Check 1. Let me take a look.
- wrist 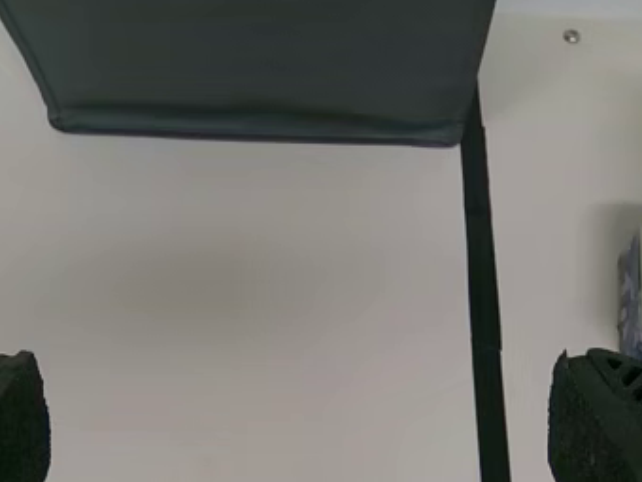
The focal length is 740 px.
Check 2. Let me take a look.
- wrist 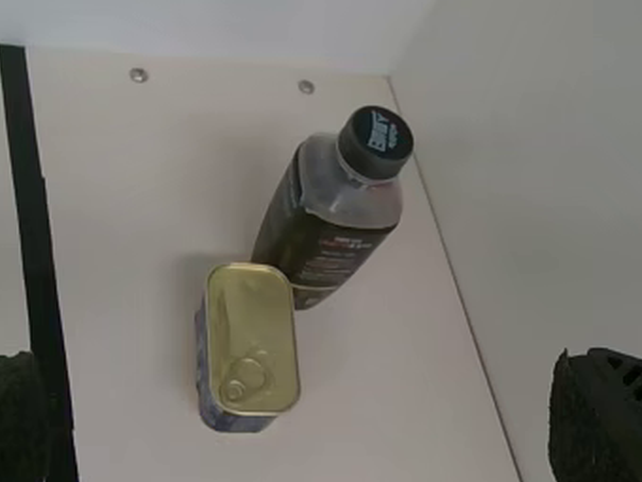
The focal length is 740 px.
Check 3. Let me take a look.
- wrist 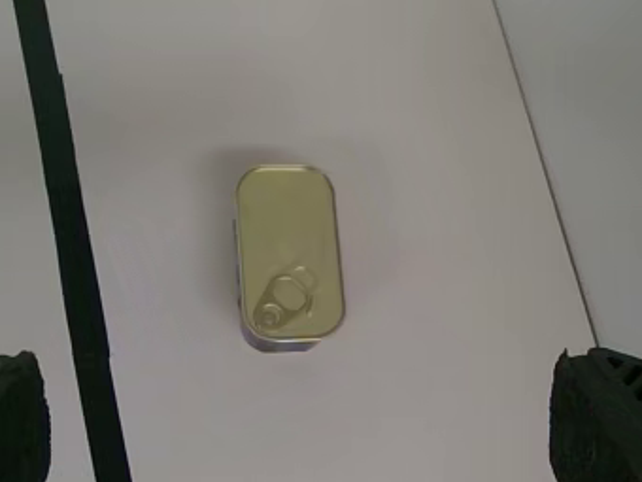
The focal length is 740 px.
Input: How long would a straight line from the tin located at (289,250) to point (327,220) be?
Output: The estimated distance from point (327,220) to the tin located at (289,250) is 0.028 m.
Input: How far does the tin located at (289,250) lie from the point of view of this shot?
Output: In camera coordinates, the tin located at (289,250) has a depth of 0.410 m.
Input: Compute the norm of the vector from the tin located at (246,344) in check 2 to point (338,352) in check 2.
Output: The 3D distance between the tin located at (246,344) in check 2 and point (338,352) in check 2 comes to 0.095 m.
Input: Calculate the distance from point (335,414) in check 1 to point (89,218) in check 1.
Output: The Euclidean distance from point (335,414) in check 1 to point (89,218) in check 1 measures 0.215 m.
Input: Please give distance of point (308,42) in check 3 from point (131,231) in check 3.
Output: The real-world distance between point (308,42) in check 3 and point (131,231) in check 3 is approximately 0.176 m.
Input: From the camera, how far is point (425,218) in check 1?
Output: Along the camera's viewing axis, point (425,218) in check 1 is 0.514 m out.
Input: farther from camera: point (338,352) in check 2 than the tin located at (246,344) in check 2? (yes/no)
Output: yes
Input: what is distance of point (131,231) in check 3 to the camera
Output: The distance between the lens and point (131,231) in check 3 is 0.445 m.
